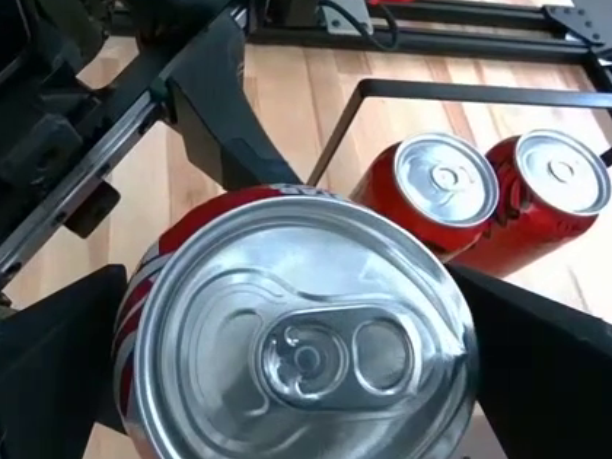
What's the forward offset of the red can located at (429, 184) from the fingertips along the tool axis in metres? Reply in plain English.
The approach-axis offset between the TCP and the red can located at (429, 184) is 0.115 meters.
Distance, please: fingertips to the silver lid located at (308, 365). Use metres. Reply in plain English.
Measured from the fingertips, the silver lid located at (308, 365) is 0.031 meters away.
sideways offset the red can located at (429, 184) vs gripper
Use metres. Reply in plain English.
The off-center distance of the red can located at (429, 184) from the gripper centerline is 0.074 meters to the right.
